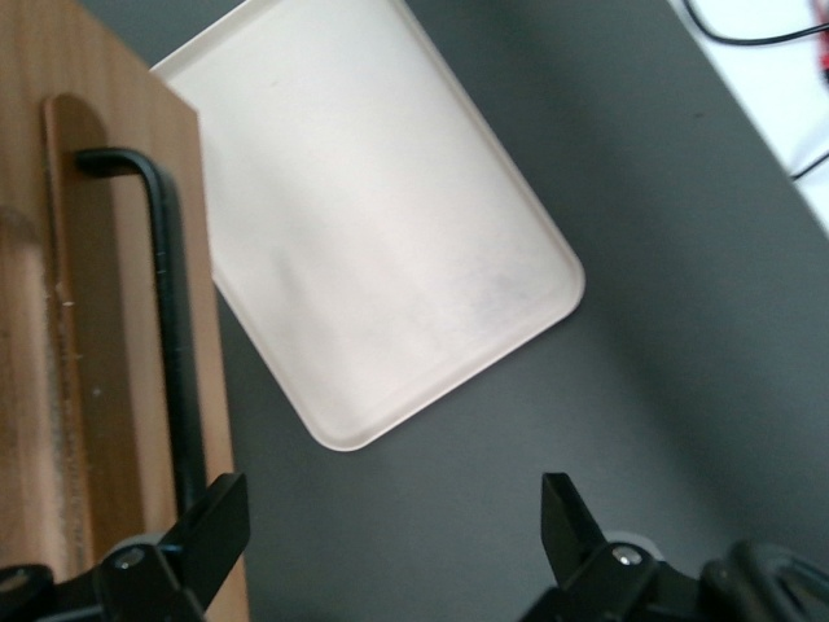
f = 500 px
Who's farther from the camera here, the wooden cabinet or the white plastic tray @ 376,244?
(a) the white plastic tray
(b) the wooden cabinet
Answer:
a
